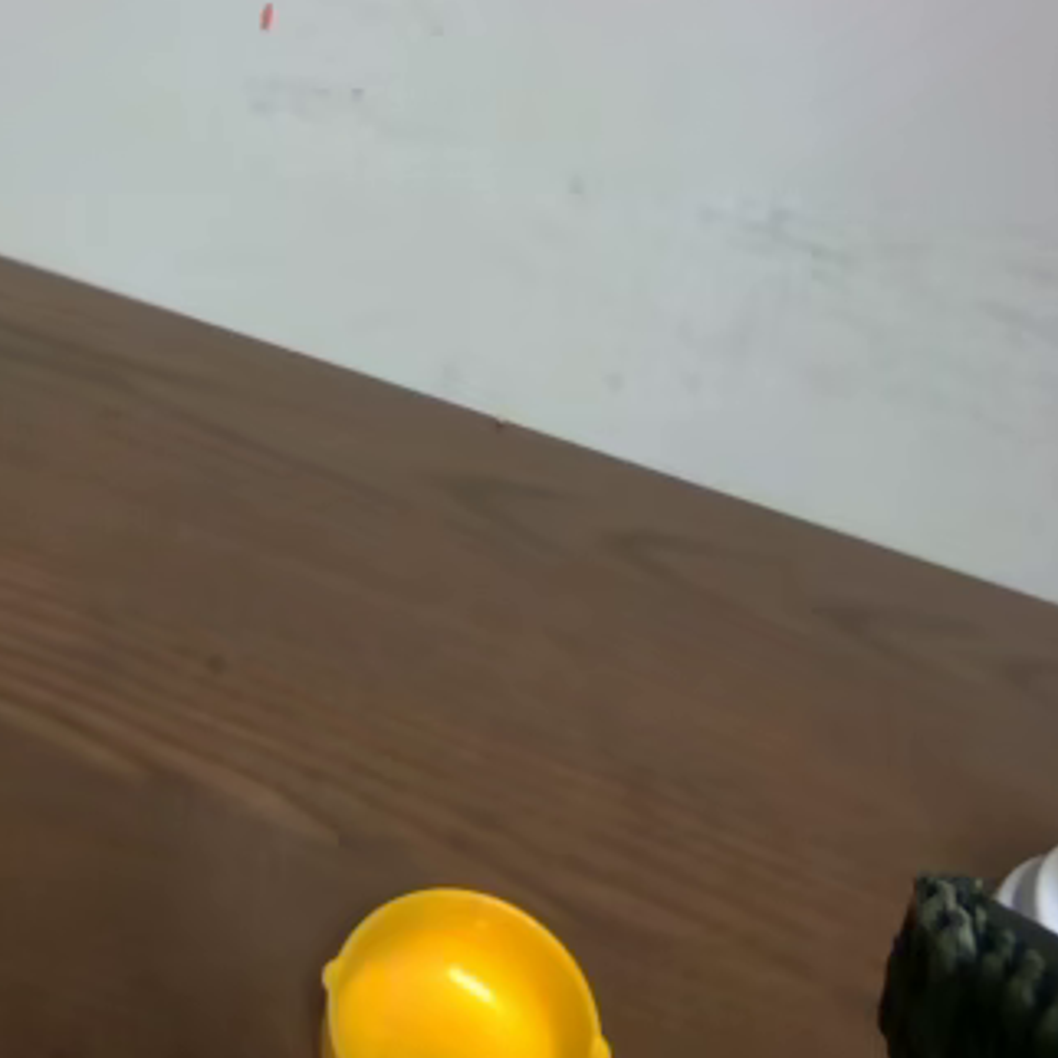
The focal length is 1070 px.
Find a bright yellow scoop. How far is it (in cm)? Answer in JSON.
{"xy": [468, 1053], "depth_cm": 26.2}
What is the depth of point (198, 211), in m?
0.575
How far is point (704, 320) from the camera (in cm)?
55.9
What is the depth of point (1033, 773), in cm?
45.0
